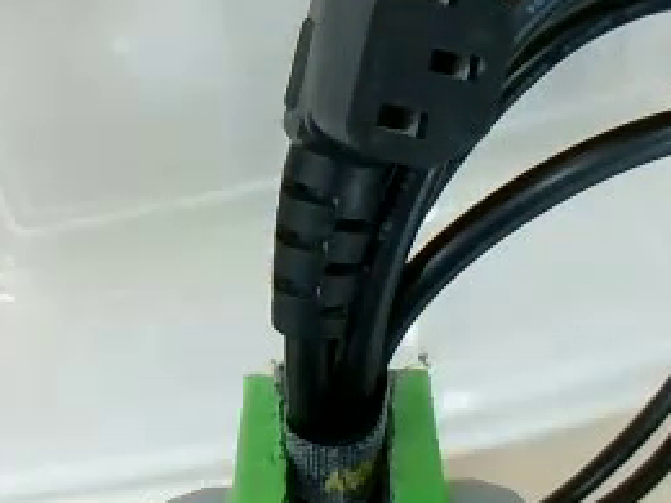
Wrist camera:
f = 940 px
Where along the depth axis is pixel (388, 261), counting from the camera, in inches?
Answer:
4.6 inches
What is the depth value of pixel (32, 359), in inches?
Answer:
12.6 inches
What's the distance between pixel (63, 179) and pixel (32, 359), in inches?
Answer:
2.6 inches
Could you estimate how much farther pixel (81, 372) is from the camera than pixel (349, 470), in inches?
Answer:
7.1 inches
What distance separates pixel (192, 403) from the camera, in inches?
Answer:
11.2 inches
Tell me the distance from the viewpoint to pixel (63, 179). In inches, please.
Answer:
12.6 inches
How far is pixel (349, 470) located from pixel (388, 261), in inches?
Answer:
1.3 inches
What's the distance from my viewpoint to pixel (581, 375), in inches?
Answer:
9.6 inches
